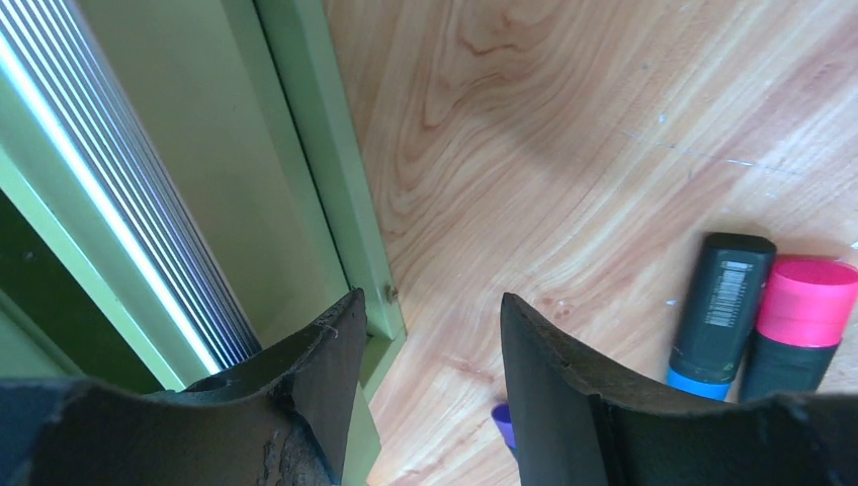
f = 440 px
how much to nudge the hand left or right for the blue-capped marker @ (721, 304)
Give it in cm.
right by 11.7
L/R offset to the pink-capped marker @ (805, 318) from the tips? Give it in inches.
right by 5.5
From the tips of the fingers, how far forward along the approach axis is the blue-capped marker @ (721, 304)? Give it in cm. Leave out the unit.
1.3
